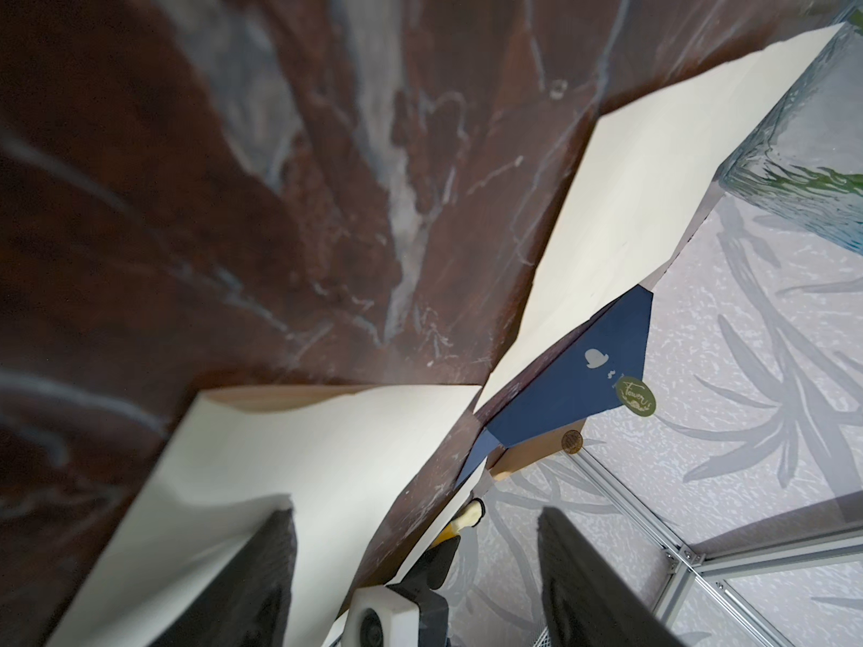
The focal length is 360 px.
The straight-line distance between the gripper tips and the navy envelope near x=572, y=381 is 20.6 cm.
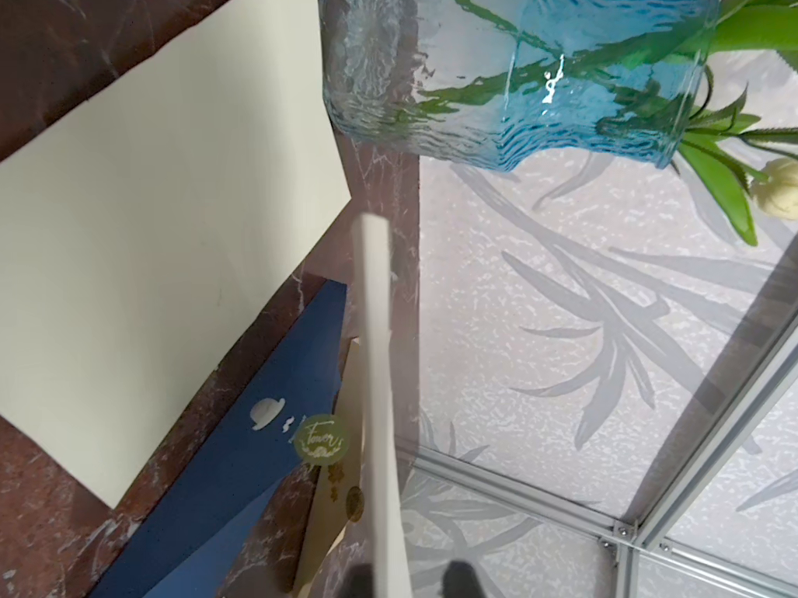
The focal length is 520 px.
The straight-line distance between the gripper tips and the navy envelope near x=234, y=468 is 19.9 cm.
